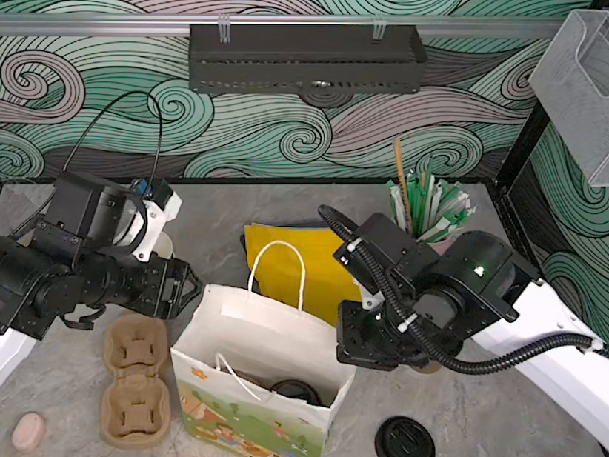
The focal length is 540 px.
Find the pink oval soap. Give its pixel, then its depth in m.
(28, 430), 0.840 m
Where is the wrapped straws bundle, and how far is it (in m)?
(413, 195), 0.954 m
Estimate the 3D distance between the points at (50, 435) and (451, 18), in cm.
99.7
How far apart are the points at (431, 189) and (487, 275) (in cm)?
53.9
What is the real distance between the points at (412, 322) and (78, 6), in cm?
79.7
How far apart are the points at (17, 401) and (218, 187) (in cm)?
61.1
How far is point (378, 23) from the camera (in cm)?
95.3
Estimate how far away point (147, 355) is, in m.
0.921
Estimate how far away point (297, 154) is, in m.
1.235
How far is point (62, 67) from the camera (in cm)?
106.4
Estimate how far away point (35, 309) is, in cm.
43.8
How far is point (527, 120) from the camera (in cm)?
113.5
